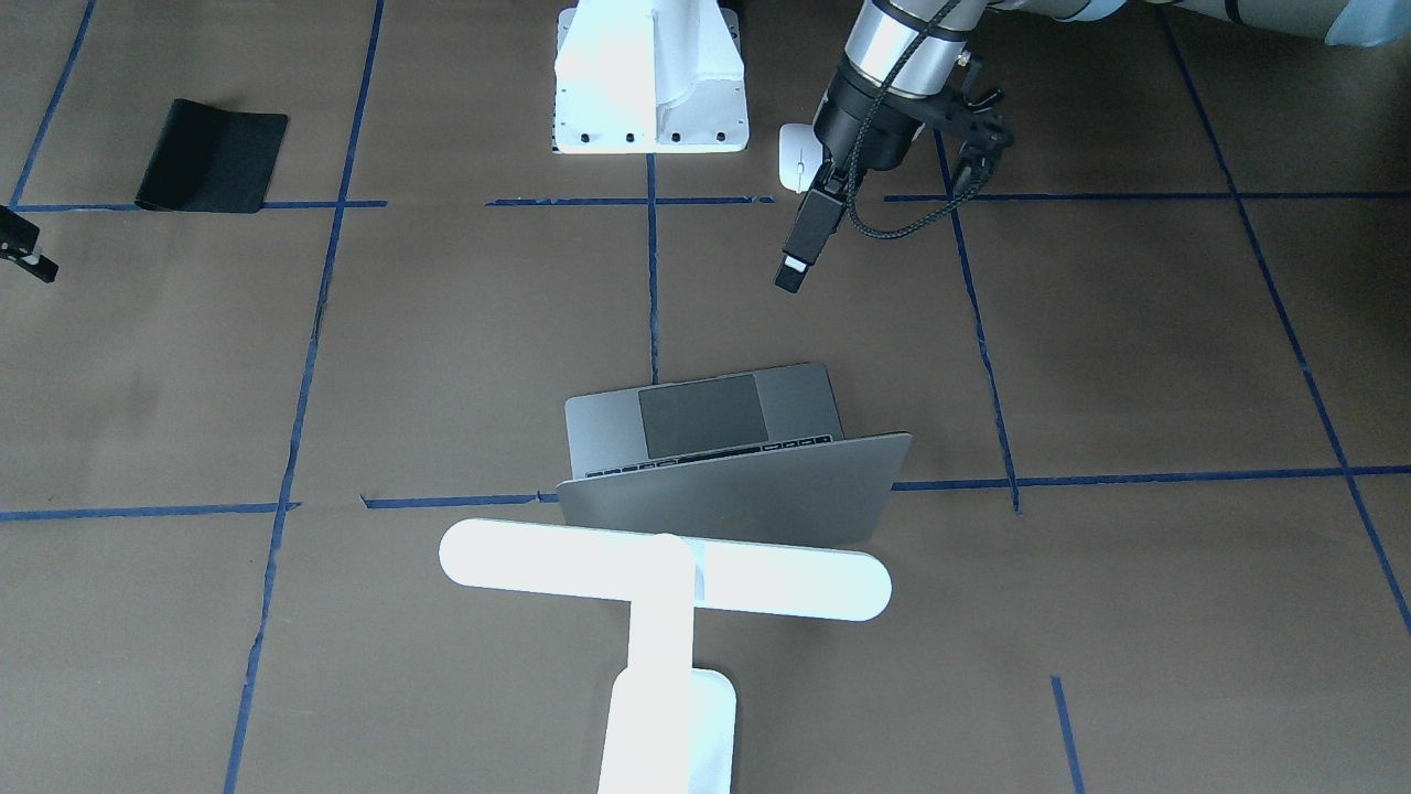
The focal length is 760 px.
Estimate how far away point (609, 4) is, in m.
0.924
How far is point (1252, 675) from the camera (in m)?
0.782
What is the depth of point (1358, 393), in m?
0.926
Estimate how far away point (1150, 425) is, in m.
0.892
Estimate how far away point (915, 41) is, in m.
0.492
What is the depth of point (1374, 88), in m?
1.135
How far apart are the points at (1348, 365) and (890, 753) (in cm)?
75.7
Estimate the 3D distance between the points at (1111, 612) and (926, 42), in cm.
62.2
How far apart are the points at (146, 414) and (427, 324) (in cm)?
31.5
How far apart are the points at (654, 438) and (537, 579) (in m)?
0.394
